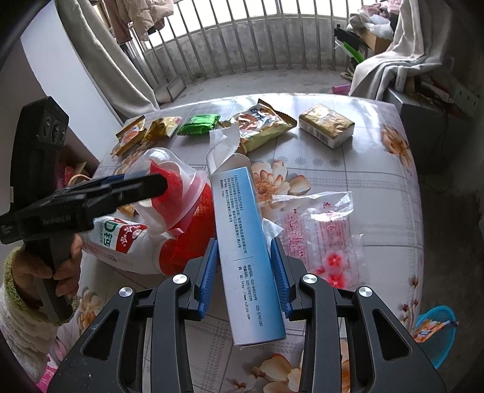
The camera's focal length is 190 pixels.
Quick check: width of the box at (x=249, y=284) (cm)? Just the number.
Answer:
3.0
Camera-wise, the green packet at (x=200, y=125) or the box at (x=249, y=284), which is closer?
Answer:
box
